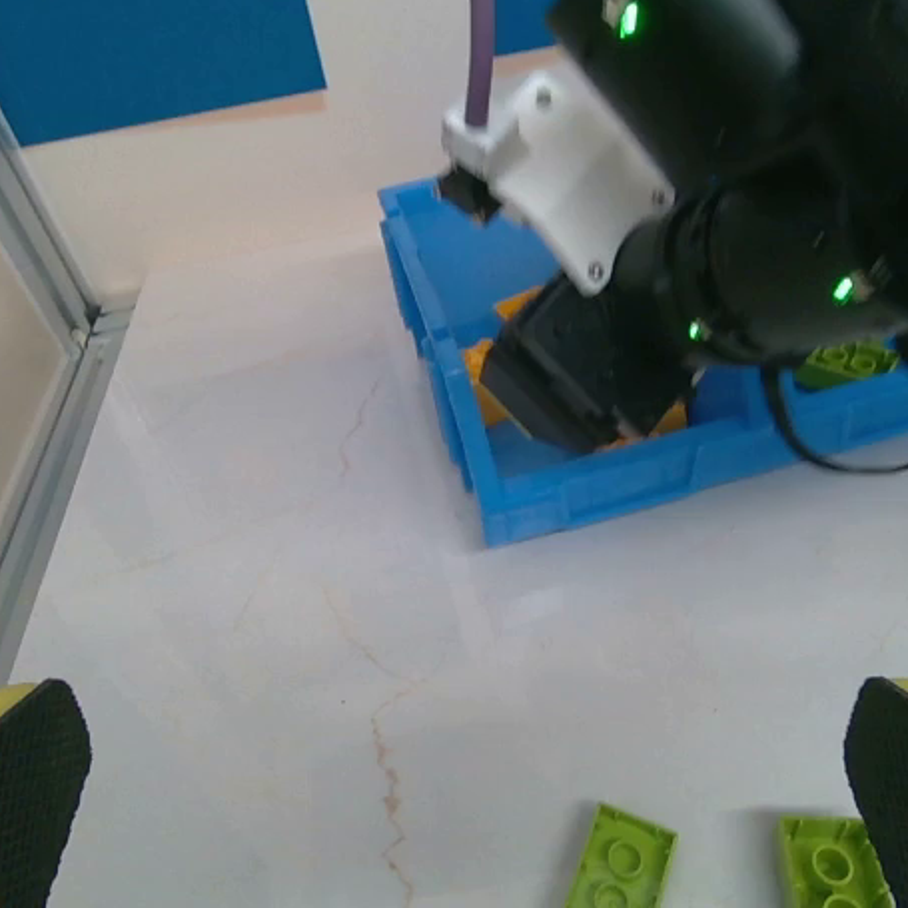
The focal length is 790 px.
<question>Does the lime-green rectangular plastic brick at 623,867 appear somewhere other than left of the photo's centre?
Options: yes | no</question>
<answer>yes</answer>
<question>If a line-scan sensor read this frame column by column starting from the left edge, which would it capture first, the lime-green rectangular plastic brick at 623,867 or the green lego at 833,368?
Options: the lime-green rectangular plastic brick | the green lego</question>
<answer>the lime-green rectangular plastic brick</answer>
